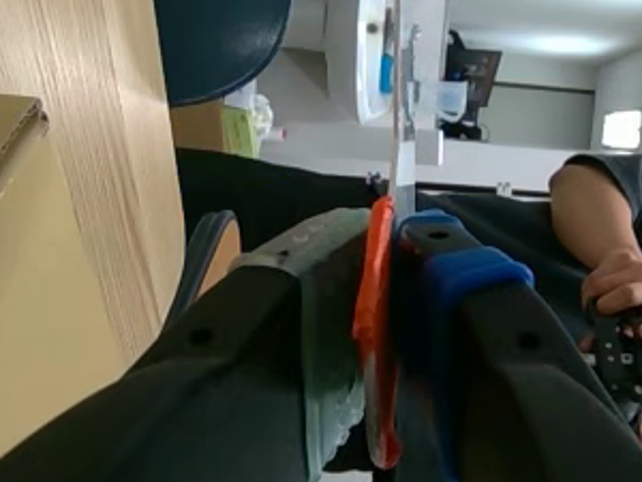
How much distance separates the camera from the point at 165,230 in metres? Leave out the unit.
0.6
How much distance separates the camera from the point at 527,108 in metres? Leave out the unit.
3.0
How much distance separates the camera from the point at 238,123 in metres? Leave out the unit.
2.2
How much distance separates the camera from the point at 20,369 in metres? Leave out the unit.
0.2
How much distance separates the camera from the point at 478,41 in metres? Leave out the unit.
2.9
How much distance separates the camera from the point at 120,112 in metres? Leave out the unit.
0.5
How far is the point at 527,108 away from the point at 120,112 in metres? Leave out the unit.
2.6
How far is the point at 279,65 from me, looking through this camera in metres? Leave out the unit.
2.7
